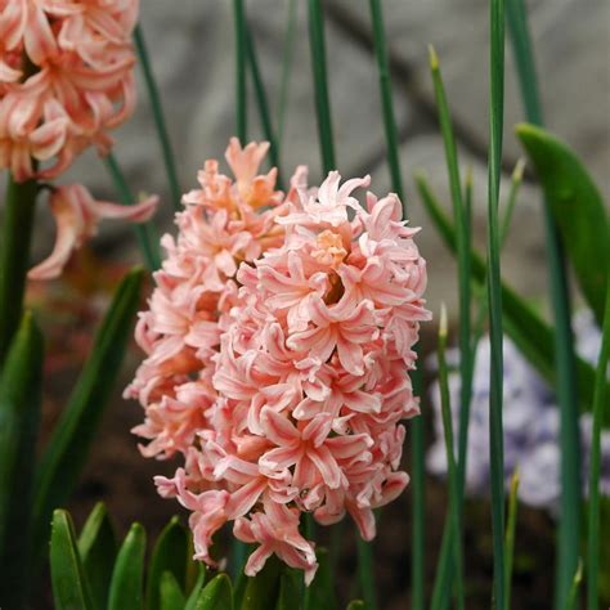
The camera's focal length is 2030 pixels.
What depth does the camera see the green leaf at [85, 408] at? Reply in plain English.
Roughly 739 mm.

